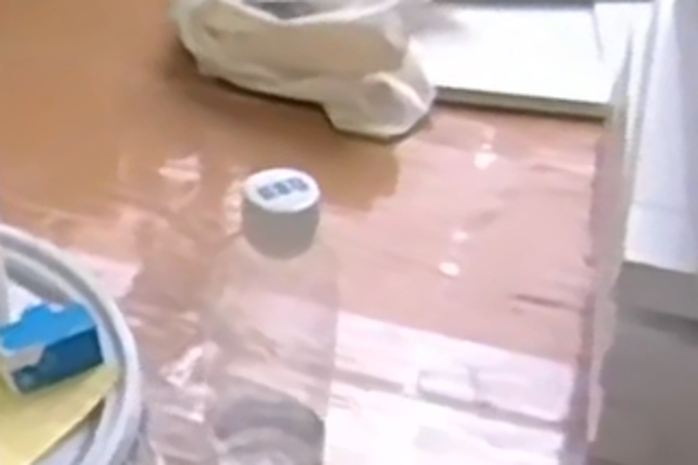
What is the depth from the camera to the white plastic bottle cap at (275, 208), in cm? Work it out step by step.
Edge pixels: (280, 168), (280, 260)
Real size parallel to the image plane: about 3.8 cm
Size in the image = 260 - 168 = 92 px
Focal length: about 1480 px
Distance = focal length * real size / size in the image = 1480 * 3.8 / 92 = 61.1 cm
